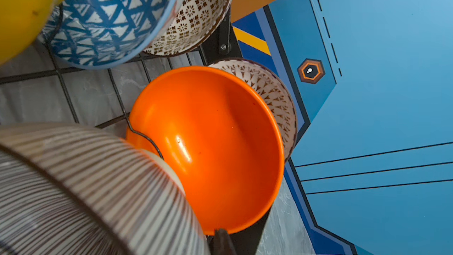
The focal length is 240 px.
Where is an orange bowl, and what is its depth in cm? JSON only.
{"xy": [206, 118], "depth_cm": 18.6}
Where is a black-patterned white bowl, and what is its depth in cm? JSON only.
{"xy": [206, 3], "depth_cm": 18.3}
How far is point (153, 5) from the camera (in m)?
0.127
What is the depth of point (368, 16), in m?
0.379
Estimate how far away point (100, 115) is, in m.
0.181
